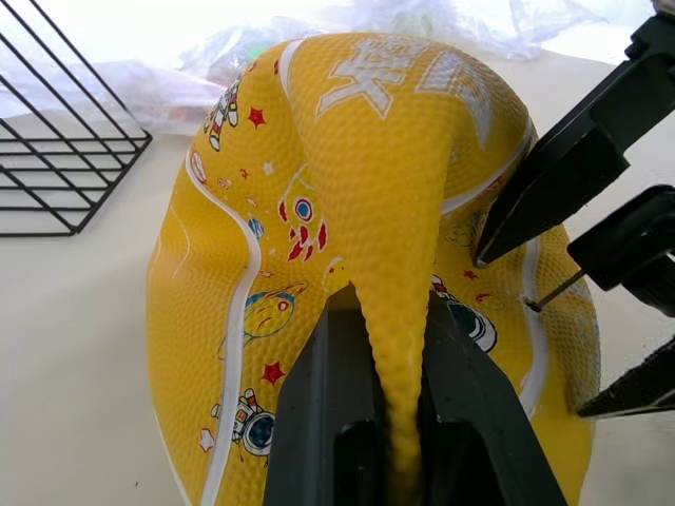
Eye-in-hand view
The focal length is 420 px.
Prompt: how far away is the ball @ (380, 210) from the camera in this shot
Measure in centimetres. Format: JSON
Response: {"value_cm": 6.5}

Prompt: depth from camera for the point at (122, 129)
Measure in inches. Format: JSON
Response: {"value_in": 15.4}

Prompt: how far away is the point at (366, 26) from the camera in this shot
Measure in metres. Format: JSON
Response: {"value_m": 0.545}

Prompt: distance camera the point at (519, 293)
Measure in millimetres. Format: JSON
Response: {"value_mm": 137}

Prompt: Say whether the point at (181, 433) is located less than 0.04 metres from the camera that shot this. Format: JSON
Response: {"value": false}

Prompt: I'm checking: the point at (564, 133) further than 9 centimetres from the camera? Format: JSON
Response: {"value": true}

